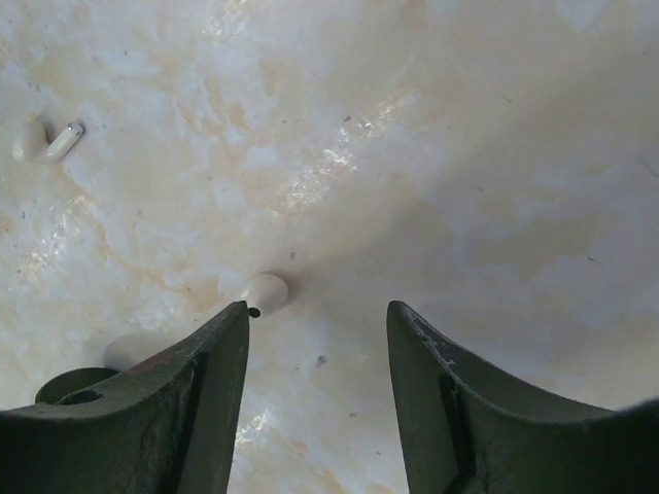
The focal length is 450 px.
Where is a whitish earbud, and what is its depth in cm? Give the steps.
Location: (267, 292)
Endpoints: (255, 275), (273, 311)
Apparent size = √((273 - 255)² + (311 - 275)²) = 40 px
True size ≈ 1.6 cm
Distance from the camera = focal length × true size / apparent size = 450 × 1.6 / 40 = 18.0 cm
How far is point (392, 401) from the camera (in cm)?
17.3
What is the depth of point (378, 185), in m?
0.153
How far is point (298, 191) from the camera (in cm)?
16.3
